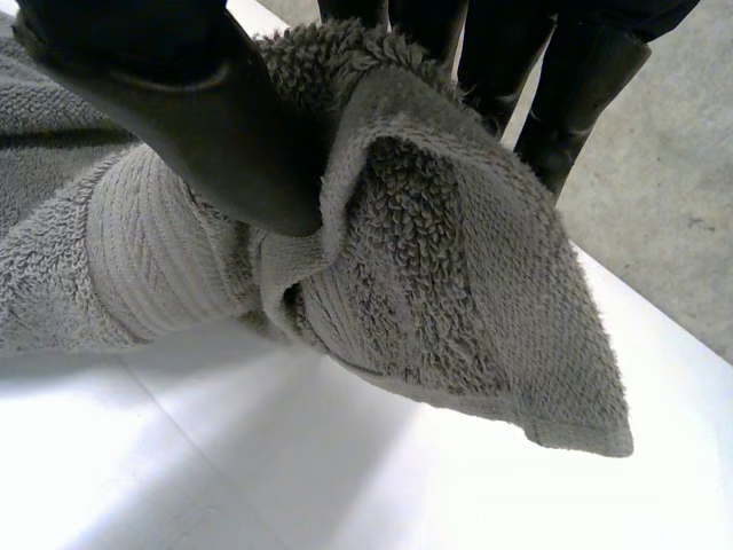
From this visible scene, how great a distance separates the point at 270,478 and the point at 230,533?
0.028 m

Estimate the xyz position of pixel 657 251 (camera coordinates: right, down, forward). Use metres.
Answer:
(0.366, -0.024, 0.555)

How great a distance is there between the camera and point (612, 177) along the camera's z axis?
0.554 metres

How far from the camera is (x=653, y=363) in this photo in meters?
0.459

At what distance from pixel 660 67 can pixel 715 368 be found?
350 millimetres

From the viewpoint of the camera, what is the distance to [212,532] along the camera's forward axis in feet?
0.588

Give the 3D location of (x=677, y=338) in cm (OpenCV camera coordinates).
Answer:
(37.7, 8.1, 53.5)

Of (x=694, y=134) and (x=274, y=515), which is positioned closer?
(x=274, y=515)

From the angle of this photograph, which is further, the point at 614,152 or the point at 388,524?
the point at 614,152

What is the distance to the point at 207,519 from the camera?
18.2 centimetres

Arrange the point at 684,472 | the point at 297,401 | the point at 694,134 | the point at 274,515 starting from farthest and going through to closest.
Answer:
the point at 694,134 → the point at 684,472 → the point at 297,401 → the point at 274,515

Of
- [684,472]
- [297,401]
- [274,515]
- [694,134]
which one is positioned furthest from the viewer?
[694,134]

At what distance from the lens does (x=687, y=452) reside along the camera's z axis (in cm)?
37.0

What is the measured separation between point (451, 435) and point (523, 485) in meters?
0.051

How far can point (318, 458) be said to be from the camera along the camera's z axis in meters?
0.219

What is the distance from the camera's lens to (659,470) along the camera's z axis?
33.3cm

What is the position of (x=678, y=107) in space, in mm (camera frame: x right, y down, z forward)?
(351, -182, 495)

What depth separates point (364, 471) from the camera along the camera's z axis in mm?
225

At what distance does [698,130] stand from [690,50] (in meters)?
0.083

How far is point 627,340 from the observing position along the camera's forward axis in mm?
468

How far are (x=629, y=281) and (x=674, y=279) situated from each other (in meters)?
0.049
